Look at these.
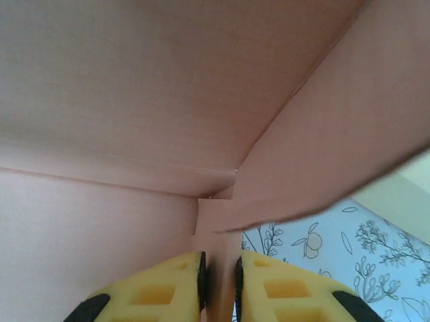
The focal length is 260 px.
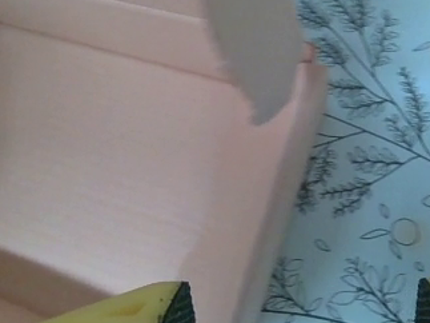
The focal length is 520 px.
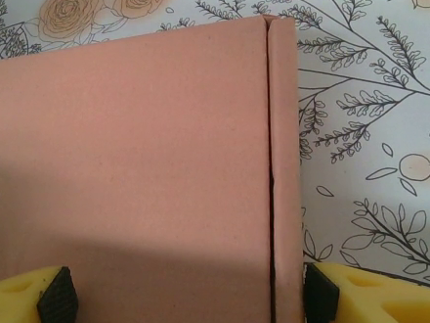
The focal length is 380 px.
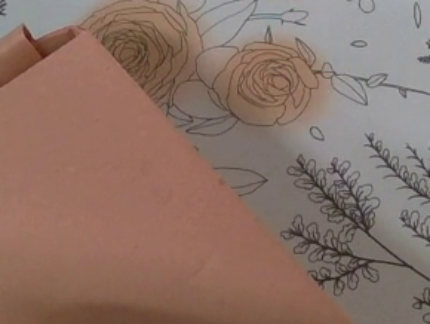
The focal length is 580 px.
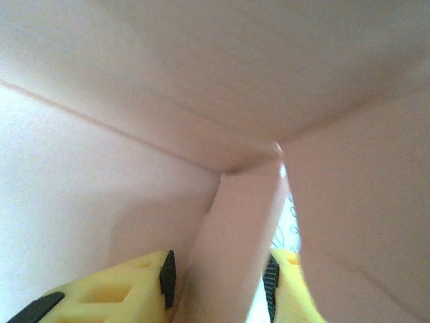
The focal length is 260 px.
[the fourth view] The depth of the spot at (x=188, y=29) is 16.9 cm.
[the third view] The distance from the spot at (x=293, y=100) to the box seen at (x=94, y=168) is 5.6 cm.
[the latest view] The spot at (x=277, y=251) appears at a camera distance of 8.5 cm.
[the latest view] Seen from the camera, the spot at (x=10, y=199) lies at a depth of 8.5 cm.
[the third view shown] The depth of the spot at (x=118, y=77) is 11.2 cm.
